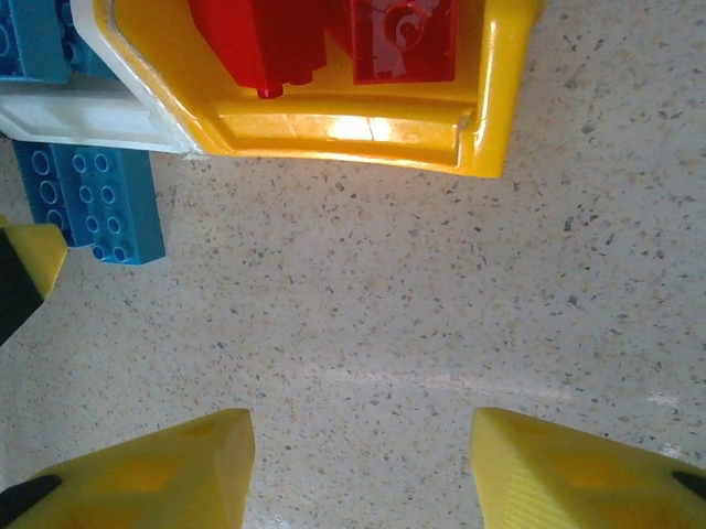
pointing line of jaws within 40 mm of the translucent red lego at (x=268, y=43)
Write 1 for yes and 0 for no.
0
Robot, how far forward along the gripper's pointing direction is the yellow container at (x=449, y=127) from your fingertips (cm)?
7.2 cm.
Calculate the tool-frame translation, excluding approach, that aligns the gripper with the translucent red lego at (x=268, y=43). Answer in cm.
Left 3.0 cm, then up 7.6 cm.
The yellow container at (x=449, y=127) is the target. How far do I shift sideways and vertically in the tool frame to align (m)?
Right 0.028 m, then up 0.052 m.
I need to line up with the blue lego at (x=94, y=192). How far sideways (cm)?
Left 14.0 cm.
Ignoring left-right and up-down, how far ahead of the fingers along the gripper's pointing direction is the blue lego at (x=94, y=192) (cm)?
15.2 cm.
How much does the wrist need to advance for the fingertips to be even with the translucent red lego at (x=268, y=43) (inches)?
3.5 in.
